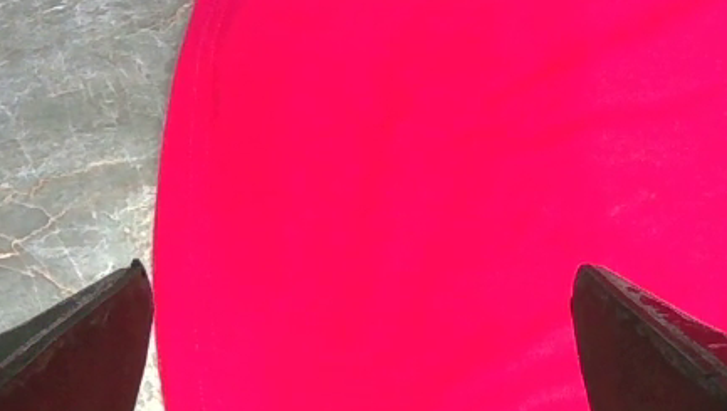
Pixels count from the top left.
- Can you tell how far pixel (x=162, y=93) is from the camera? Tell me briefly.
- Close to 30.4 centimeters.
- Depth to pixel (x=484, y=314), please. Tell me briefly.
- Somewhere near 32.4 centimeters.
- From the camera, how far is pixel (x=402, y=89)? Answer in a sentence.
- That's 31.5 centimeters.
